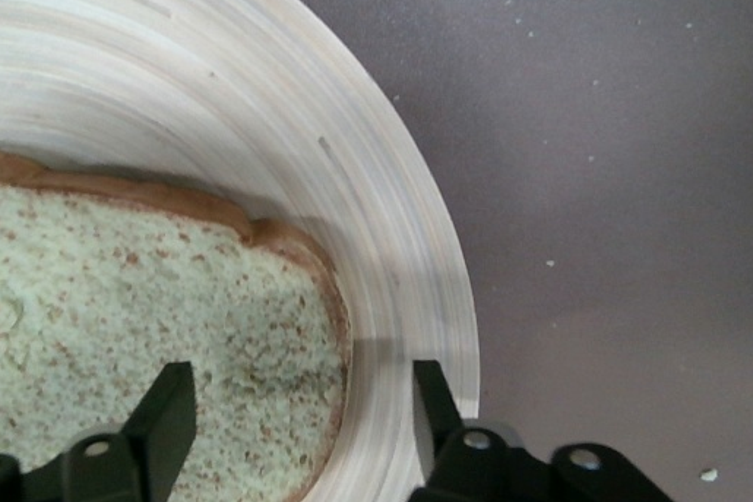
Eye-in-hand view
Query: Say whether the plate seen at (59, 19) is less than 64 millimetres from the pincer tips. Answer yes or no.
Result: No
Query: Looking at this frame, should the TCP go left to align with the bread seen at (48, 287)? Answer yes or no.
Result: Yes
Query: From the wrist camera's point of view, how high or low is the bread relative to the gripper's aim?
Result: Roughly 28 millimetres up.
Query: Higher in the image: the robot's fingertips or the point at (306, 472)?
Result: The robot's fingertips are higher in the image.
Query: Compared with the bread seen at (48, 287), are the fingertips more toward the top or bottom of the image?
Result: The fingertips are nearer the bottom of the image than the bread seen at (48, 287).
